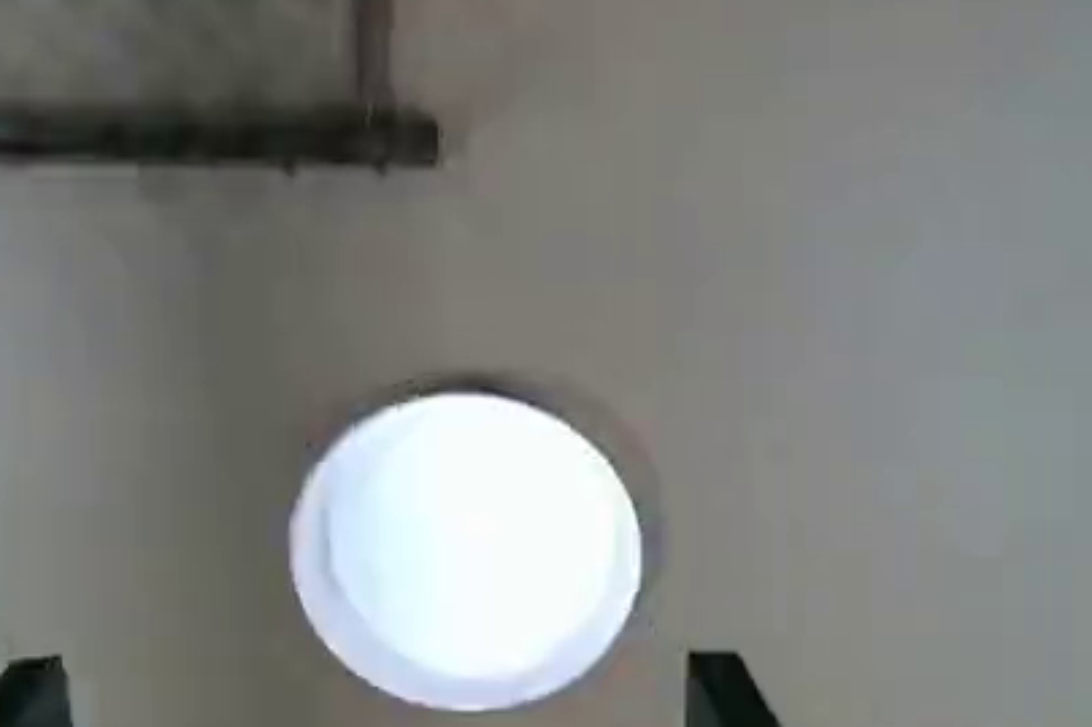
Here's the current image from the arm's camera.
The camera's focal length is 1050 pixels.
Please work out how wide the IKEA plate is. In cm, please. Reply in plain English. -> The estimated width of the IKEA plate is 19.2 centimeters.
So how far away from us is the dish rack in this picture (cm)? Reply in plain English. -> From where the picture was taken, the dish rack is about 52.5 centimeters away.
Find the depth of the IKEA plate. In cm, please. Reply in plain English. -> Along the camera's viewing axis, the IKEA plate is 57.9 centimeters out.
